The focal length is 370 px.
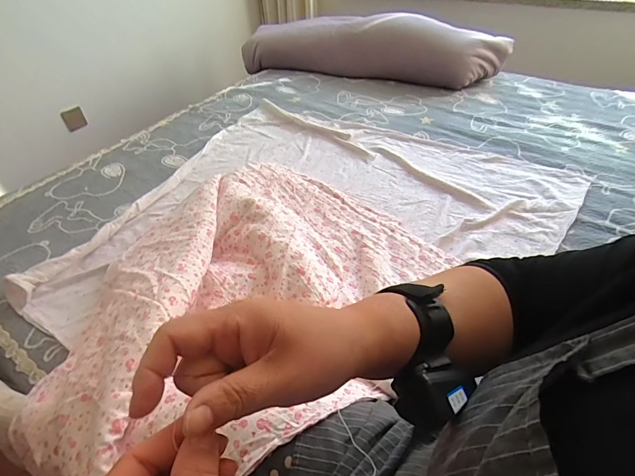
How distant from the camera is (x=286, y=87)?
1.456 m

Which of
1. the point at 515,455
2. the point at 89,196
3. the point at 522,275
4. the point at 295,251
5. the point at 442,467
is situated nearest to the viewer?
the point at 515,455

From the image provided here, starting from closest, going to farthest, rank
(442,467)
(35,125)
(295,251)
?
(442,467) < (295,251) < (35,125)

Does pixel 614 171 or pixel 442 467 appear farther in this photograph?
pixel 614 171

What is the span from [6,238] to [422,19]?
151.2 centimetres

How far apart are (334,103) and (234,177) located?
64.7 cm

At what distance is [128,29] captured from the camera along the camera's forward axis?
5.524ft

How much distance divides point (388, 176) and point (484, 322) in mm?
771

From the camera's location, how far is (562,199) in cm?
90.9

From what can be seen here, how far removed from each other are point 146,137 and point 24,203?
1.317 feet

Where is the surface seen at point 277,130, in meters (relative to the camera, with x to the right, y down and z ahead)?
(-0.130, -0.351, 1.225)

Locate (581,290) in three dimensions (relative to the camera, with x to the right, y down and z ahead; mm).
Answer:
(186, 37, 262)

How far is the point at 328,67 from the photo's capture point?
1562mm

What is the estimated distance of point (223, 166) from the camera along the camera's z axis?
107.1 centimetres

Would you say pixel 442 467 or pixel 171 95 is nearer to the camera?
pixel 442 467

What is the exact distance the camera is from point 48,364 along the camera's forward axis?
0.626 meters

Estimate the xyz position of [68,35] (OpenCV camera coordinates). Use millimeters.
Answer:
(-1048, -854, 1582)

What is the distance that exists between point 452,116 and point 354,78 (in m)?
0.461

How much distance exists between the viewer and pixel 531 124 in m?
1.224

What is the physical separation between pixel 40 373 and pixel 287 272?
0.447 metres

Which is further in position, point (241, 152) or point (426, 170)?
point (241, 152)

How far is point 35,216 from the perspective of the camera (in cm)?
91.2

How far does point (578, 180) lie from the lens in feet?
3.183
